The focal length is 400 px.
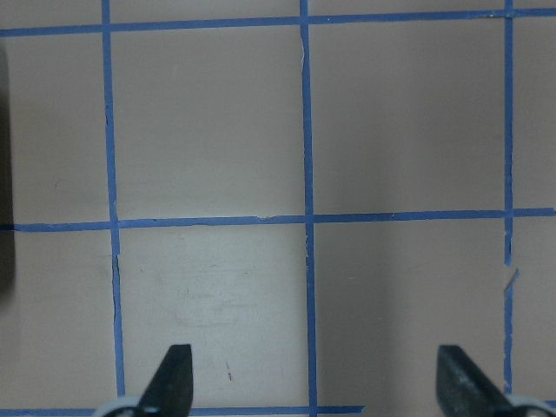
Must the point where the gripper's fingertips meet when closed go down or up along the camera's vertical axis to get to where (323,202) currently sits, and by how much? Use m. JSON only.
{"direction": "up", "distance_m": 0.065}

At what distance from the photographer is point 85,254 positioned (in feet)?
1.623

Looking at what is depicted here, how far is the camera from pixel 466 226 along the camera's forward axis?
1.597ft

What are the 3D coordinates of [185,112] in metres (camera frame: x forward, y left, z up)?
(0.486, 0.116, 0.115)

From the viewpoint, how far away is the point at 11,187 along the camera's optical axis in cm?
49.3

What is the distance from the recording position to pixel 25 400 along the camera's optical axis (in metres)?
0.504

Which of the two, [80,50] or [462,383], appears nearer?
[462,383]

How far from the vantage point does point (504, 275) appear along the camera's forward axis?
0.489m

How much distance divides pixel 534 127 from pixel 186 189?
427 mm

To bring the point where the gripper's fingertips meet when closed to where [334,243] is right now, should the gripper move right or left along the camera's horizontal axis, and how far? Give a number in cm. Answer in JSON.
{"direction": "right", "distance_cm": 5.2}

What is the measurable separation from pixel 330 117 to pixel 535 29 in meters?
0.265

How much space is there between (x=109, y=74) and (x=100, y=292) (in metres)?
0.267

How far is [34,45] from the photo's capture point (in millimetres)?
485

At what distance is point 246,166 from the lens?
0.487 metres

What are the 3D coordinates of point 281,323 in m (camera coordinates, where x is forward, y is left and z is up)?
(0.495, 0.001, -0.143)

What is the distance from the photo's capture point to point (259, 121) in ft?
1.591

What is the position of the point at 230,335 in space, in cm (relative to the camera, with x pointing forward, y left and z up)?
(49.6, 6.3, -15.8)

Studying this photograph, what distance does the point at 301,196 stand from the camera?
0.488 m

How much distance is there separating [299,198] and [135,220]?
0.202 meters

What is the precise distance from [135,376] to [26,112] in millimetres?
352

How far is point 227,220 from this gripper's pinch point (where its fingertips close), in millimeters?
342

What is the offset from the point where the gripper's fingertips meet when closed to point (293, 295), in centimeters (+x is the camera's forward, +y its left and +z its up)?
(33.3, -0.2, -5.0)

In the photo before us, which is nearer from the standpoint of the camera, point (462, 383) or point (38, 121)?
point (462, 383)

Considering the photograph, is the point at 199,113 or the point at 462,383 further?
the point at 199,113

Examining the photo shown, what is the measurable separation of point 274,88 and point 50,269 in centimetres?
35.4
